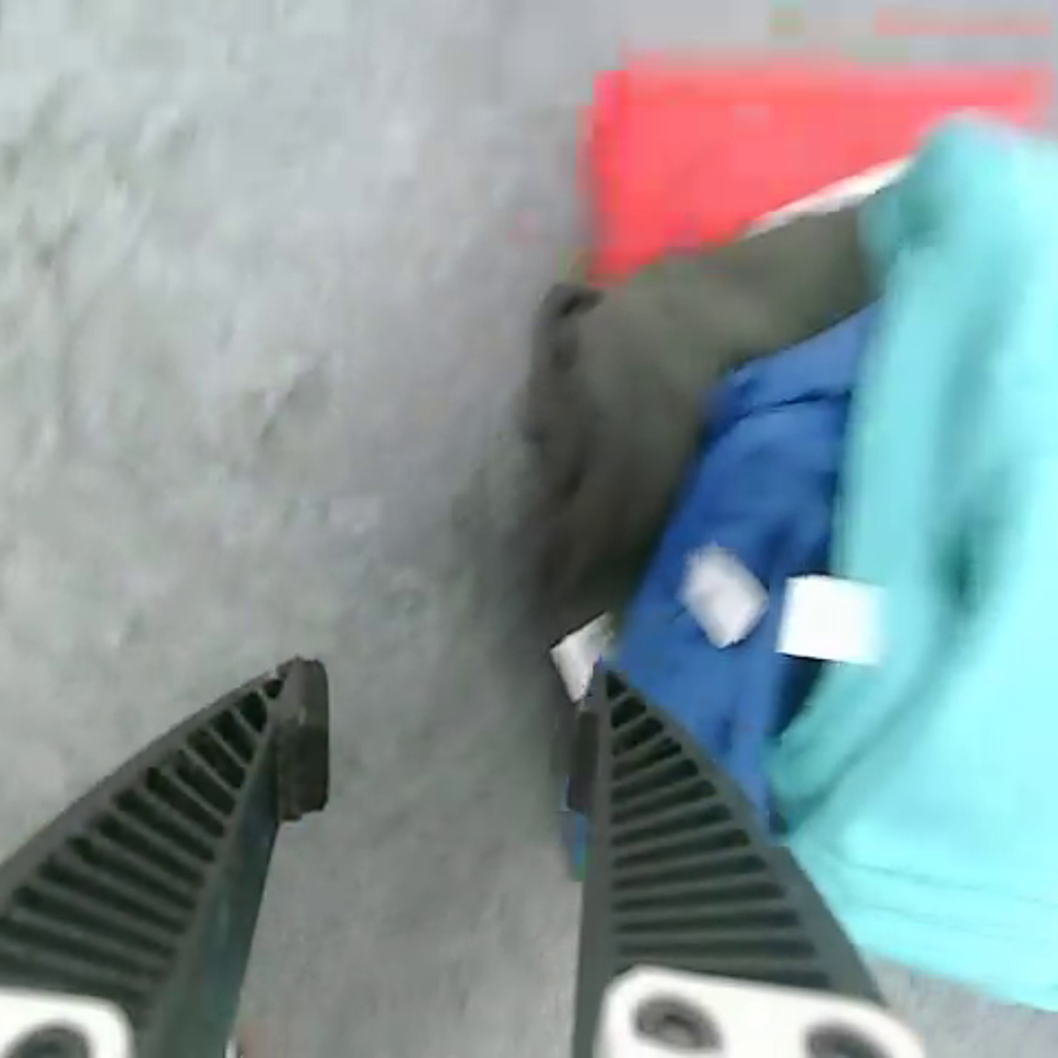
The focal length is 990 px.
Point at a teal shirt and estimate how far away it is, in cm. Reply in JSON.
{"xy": [926, 776], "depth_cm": 17.6}
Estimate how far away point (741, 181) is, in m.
0.261
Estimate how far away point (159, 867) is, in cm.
9.5
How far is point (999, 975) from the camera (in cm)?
19.1
